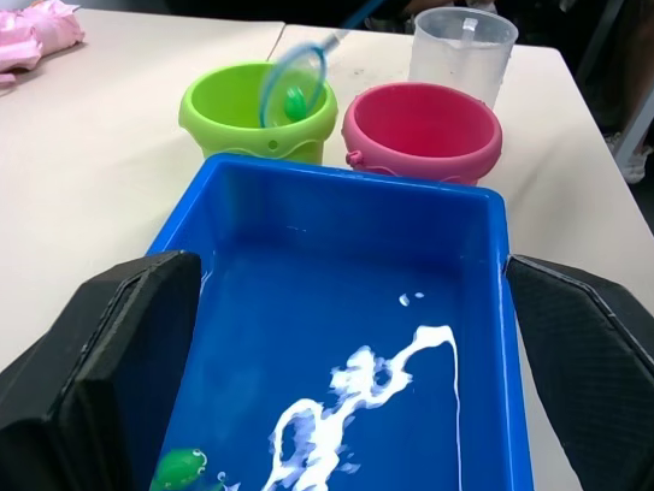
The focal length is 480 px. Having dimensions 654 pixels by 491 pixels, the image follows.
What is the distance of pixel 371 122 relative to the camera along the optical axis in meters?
0.341

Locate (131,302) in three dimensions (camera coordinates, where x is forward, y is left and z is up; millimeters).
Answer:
(67, 27, -8)

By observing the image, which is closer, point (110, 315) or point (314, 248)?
point (110, 315)

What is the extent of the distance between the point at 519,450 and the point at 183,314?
0.445 feet

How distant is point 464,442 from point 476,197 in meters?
0.132

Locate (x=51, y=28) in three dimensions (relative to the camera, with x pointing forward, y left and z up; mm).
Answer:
(557, 324, 255)

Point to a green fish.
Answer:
(172, 487)

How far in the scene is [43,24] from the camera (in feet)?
1.808

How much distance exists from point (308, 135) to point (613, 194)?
0.276 meters

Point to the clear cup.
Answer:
(460, 54)

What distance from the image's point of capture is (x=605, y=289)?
0.070 metres

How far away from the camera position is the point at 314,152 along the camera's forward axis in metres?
0.315

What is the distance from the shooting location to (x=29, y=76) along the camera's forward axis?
55.6cm

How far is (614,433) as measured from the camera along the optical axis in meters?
0.063

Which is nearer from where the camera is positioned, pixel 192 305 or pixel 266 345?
pixel 192 305

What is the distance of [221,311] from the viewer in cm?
29.2

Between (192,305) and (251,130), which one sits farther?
(251,130)

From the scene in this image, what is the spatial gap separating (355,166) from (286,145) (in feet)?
0.150

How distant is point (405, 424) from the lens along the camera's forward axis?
0.757 ft
